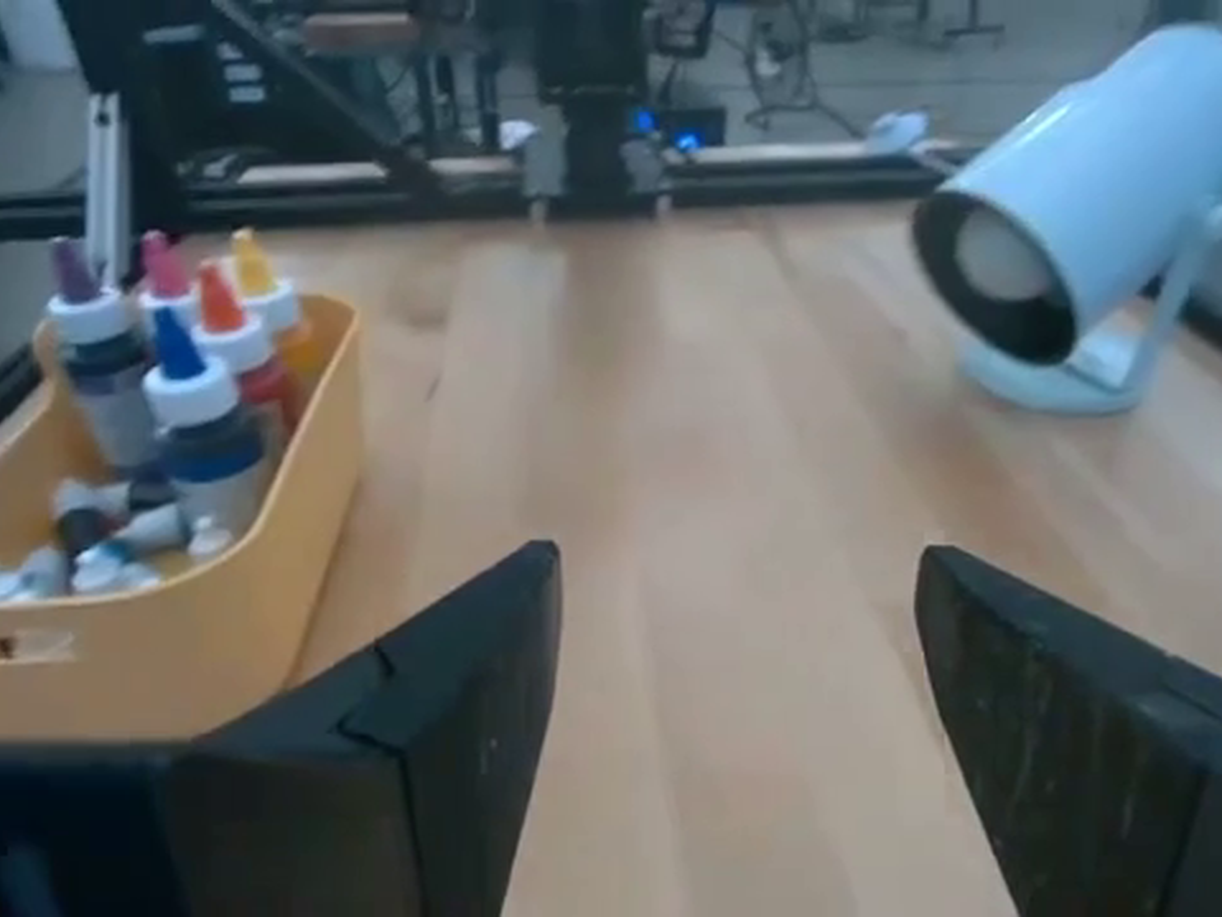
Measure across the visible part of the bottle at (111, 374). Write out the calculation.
True size ≈ 10.2 cm
Edge pixels: (57, 239), (151, 473)
Size in the image = √((151 − 57)² + (473 − 239)²) = 252 px
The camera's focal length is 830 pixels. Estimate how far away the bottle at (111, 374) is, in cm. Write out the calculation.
Distance from the camera = focal length × true size ÷ size in the image = 830 × 10.2 ÷ 252 = 33.6 cm
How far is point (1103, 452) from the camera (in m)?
0.414
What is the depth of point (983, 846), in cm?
24.2
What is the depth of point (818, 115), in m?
3.206
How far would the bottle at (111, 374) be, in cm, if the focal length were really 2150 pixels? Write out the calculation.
Distance from the camera = focal length × true size ÷ size in the image = 2150 × 10.2 ÷ 252 = 87.0 cm
